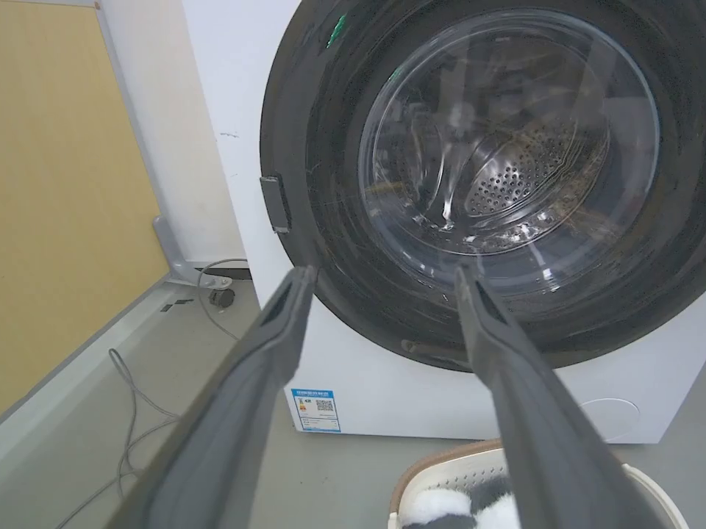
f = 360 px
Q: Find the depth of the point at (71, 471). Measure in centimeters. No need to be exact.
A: Approximately 68 centimeters
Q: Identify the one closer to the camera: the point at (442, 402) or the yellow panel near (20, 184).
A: The point at (442, 402)
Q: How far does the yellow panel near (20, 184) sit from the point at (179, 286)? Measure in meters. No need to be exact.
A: Approximately 0.52 meters
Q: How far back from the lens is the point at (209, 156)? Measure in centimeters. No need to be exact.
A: Approximately 96 centimeters
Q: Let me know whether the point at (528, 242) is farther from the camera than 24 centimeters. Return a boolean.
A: True
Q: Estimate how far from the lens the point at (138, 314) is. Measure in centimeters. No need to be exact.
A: Approximately 102 centimeters
